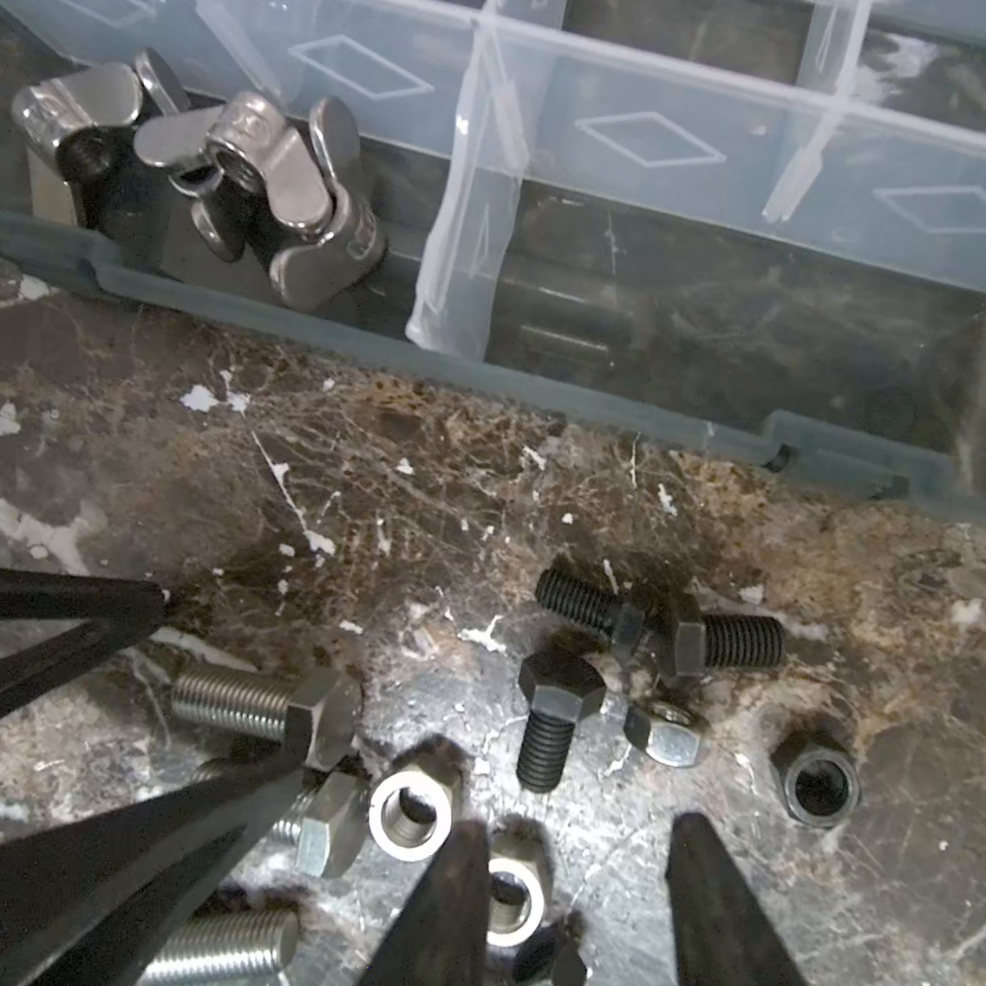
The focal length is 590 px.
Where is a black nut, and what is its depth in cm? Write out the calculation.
Location: (815, 767)
Edges: (779, 788), (857, 770)
Span in pixels = √((857 - 779)² + (788 - 770)²) = 80 px
Physical span ≈ 2.2 cm
Depth = focal length · physical span / span in pixels = 590 · 2.2 / 80 = 16.2 cm
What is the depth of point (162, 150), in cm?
15.4
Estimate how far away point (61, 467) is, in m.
0.184
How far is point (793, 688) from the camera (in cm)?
17.3
